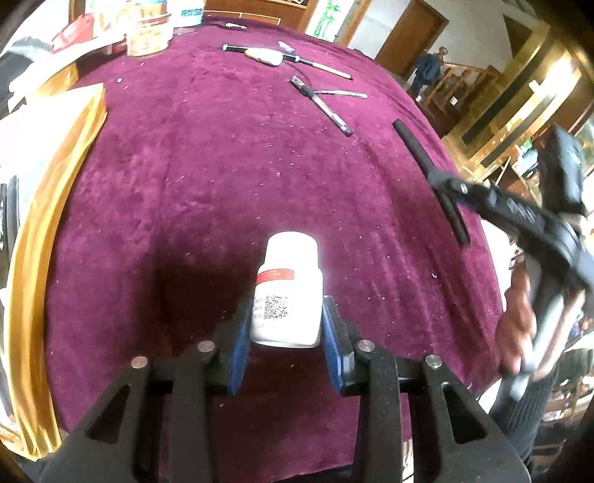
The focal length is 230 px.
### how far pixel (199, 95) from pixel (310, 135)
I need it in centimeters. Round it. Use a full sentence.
Pixel (199, 95) and pixel (310, 135) are 14 centimetres apart.

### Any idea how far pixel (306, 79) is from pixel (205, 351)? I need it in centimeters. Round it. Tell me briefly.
Straight-line distance, pixel (306, 79) to pixel (205, 351): 40 centimetres.

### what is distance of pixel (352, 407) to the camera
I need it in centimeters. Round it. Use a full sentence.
The z-distance from the camera to pixel (352, 407) is 13 centimetres.

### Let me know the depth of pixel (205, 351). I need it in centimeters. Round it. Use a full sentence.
Pixel (205, 351) lies at roughly 7 centimetres from the camera.

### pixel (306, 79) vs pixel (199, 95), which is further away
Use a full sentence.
Of pixel (306, 79) and pixel (199, 95), the camera is farther from pixel (306, 79).

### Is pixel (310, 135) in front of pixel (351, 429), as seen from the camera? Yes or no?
No

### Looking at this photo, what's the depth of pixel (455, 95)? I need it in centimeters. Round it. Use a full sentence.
The estimated depth of pixel (455, 95) from the camera is 203 centimetres.

